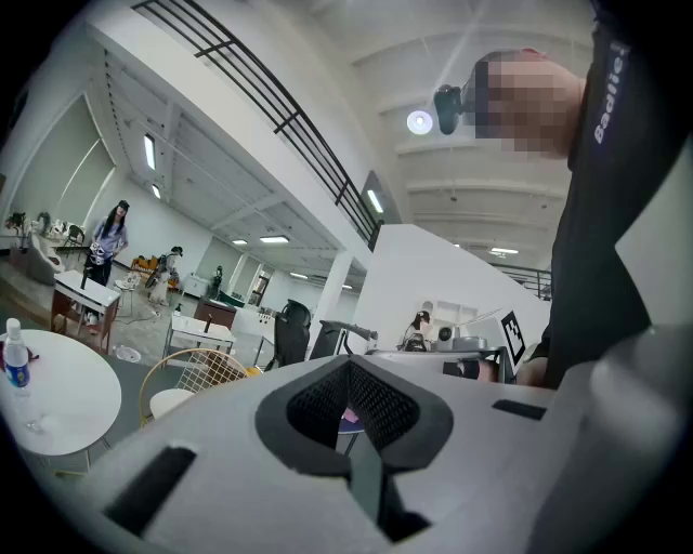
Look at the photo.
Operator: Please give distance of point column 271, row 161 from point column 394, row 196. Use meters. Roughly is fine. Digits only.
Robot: 3.9
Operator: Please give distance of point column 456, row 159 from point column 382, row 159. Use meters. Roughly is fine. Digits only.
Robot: 2.1
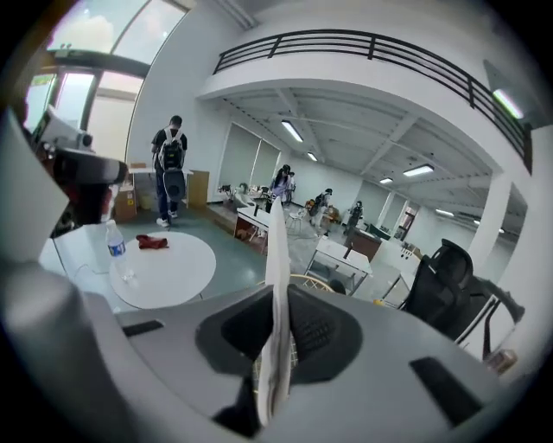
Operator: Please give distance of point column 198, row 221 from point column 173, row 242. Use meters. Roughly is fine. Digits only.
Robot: 1.8
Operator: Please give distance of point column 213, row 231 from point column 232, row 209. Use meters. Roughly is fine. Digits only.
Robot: 1.9
